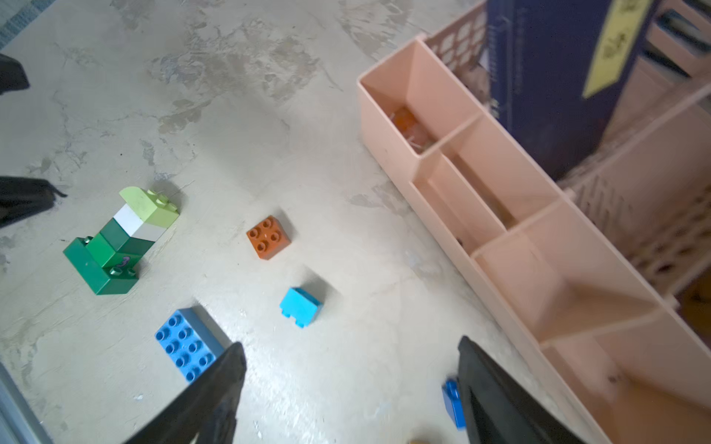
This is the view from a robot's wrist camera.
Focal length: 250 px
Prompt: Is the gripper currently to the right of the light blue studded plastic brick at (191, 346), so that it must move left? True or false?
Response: true

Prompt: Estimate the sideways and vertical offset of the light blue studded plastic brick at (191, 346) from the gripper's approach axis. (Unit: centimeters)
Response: left 15.4 centimeters; down 11.9 centimeters

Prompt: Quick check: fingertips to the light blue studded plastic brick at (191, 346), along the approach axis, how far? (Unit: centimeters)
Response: 9.9 centimeters

